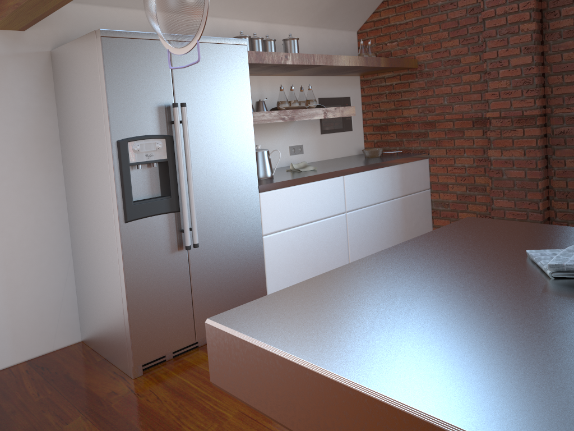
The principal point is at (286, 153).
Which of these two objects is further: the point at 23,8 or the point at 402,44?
the point at 402,44

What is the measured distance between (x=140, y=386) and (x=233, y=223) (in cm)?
97

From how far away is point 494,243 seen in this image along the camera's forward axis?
4.22ft

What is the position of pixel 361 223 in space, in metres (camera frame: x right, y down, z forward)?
(0.57, 0.54, 3.77)

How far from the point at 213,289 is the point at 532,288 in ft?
7.05

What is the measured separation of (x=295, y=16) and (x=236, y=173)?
5.94ft

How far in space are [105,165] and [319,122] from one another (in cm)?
235

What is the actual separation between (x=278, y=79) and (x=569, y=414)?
372 cm

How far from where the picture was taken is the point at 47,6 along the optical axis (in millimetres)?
2331

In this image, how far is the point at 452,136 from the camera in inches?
167

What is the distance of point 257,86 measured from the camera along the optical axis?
3996 millimetres

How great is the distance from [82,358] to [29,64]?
5.61ft

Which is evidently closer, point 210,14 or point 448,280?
point 448,280

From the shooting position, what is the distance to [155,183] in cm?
265

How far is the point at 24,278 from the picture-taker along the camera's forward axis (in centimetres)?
282

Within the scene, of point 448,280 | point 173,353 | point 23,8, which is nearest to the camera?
point 448,280

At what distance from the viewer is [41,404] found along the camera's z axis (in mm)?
2352

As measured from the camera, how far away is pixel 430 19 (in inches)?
169

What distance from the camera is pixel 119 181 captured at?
96.8 inches

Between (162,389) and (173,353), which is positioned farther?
(173,353)

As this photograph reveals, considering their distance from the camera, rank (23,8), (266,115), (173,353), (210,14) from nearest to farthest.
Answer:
(23,8) → (173,353) → (266,115) → (210,14)

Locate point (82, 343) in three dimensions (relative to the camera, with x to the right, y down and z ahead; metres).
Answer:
(-1.25, 1.16, 3.02)

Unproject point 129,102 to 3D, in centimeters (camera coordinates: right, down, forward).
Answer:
(-80, -25, 249)
